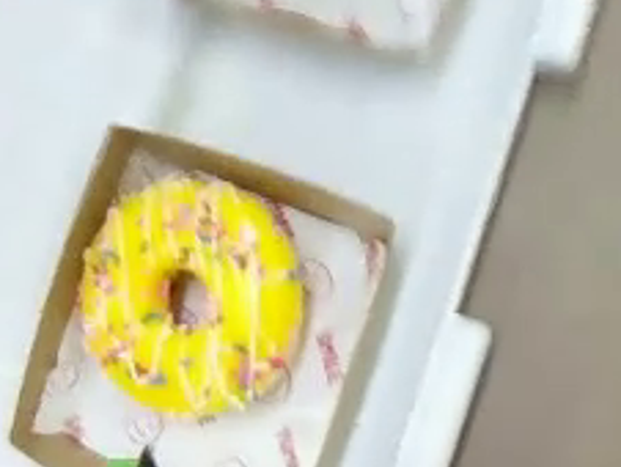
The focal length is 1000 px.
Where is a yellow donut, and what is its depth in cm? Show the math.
Position in the image: (204, 232)
Opposite edges: (192, 177), (192, 416)
Span in the image = 416 - 177 = 239 px
True span ≈ 9.1 cm
Depth = focal length × true span / span in the image = 1000 × 9.1 / 239 = 38.1 cm
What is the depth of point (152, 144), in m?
0.387
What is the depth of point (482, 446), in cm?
36.7
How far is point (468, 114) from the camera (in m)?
0.378
